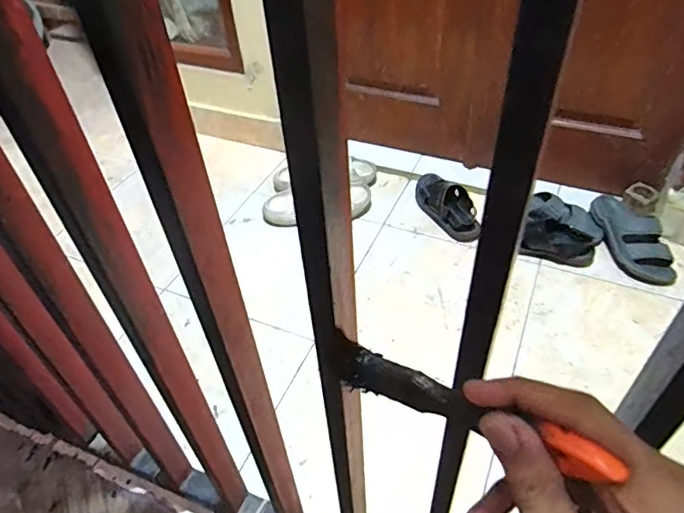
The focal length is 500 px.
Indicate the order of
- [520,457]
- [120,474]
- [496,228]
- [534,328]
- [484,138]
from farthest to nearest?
[484,138] → [496,228] → [534,328] → [120,474] → [520,457]

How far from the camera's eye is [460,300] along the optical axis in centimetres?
113.9

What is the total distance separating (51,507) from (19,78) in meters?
0.884

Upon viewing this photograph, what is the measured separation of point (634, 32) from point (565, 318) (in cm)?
68.7

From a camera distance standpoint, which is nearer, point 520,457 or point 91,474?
point 520,457

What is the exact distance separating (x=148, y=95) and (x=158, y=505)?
80.5 centimetres

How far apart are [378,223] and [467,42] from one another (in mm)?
516

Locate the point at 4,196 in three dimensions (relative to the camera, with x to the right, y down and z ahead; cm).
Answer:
(-27.2, -4.8, 41.4)

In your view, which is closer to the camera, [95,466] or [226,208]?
[95,466]

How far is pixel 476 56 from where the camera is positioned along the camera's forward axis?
128.5 centimetres

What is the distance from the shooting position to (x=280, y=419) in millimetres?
956

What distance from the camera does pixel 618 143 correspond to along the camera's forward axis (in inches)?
51.55

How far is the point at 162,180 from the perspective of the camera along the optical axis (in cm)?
29.2

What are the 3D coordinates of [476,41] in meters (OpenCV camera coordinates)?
(0.341, -0.545, 1.270)

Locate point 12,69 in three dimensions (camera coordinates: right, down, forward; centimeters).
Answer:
(-18.7, -10.6, 29.1)

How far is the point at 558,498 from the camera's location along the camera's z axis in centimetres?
19.2

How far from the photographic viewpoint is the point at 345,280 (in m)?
0.308

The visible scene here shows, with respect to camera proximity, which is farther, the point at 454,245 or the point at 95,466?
the point at 454,245

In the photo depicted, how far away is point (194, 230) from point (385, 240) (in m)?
1.010

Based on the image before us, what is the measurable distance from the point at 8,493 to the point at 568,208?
4.552 feet

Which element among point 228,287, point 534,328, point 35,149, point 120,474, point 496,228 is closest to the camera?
point 35,149

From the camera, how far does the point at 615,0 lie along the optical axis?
1.120 m

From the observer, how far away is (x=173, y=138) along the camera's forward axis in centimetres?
28.3
